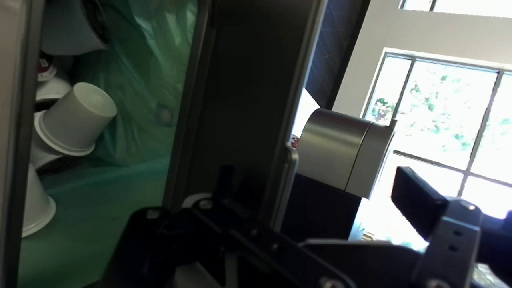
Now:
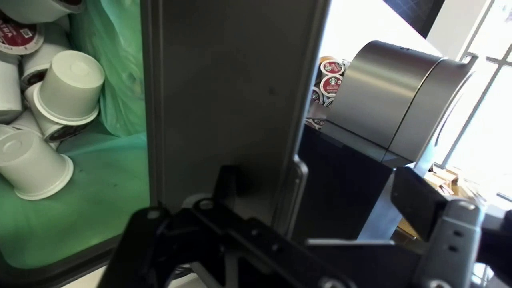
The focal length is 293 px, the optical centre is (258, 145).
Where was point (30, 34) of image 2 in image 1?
[46, 64]
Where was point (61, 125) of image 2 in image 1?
[59, 154]
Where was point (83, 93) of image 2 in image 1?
[95, 122]
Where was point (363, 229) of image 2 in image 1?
hidden
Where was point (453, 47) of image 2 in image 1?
hidden
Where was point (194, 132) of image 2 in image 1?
[237, 144]
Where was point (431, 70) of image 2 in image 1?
[367, 130]
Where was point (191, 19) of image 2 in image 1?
[252, 52]
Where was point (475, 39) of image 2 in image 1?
hidden
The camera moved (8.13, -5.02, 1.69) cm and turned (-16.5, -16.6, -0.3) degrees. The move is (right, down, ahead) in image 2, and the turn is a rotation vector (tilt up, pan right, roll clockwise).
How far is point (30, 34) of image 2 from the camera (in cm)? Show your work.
In image 1: (46, 64)
Lens distortion: small
Without the rotation = (46, 64) rotated by (16.5, 16.6, 0.3) degrees = (140, -17)
Disparity in x = 140 - 30 = 110 px
Pixels from centre = 140 - 258 = -118 px
Depth = (focal length * move right - pixels from centre * move ahead) / disparity = (293 * 8.13 - (-118) * 1.69) / 110 = (2382.09 - (-199.42)) / 110 = 2581.51 / 110 = 23.5 cm
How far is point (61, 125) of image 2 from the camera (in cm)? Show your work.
In image 1: (59, 154)
Lens distortion: small
Without the rotation = (59, 154) rotated by (16.5, 16.6, 0.3) degrees = (162, 71)
Disparity in x = 162 - 61 = 101 px
Pixels from centre = 162 - 258 = -96 px
Depth = (focal length * move right - pixels from centre * move ahead) / disparity = (293 * 8.13 - (-96) * 1.69) / 101 = (2382.09 - (-162.24)) / 101 = 2544.33 / 101 = 25.2 cm
